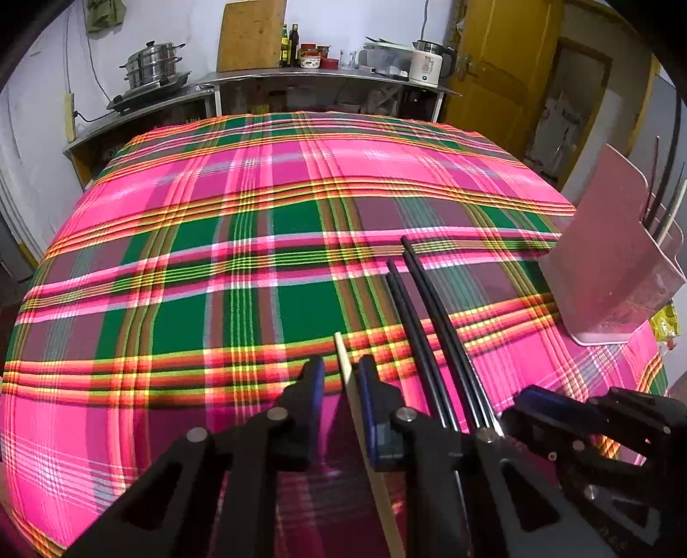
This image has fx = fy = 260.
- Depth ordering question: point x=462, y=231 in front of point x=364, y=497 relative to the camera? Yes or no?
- no
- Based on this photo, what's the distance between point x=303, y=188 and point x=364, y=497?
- 21.6 cm
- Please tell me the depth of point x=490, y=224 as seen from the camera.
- 21.7 cm
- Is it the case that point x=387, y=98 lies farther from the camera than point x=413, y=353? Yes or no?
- yes
